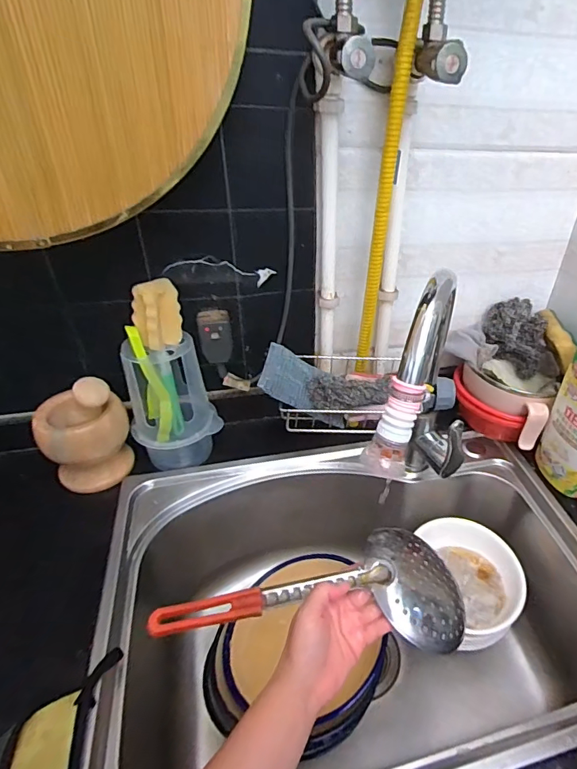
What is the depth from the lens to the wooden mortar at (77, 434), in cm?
59.7
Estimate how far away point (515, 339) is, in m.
0.706
